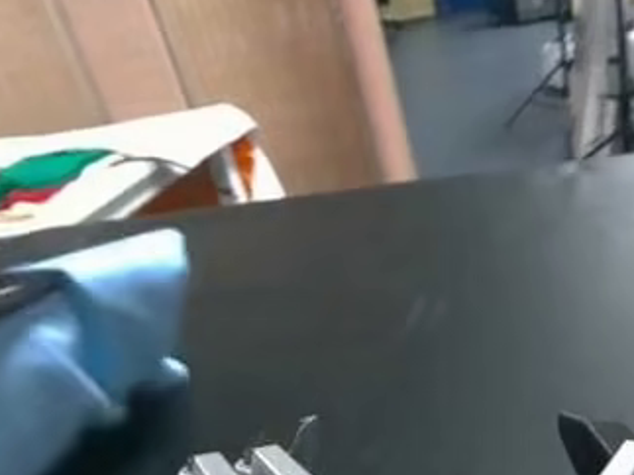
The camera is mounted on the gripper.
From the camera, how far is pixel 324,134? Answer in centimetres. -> 208.1 cm.
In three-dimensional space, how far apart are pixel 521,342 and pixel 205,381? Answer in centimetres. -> ~21.0 cm
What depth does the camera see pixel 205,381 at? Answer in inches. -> It's roughly 17.3 in from the lens.
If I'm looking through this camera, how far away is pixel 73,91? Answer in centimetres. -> 232.2 cm from the camera.
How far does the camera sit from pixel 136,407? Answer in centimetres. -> The depth is 43.7 cm.
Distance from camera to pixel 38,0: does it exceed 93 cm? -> Yes
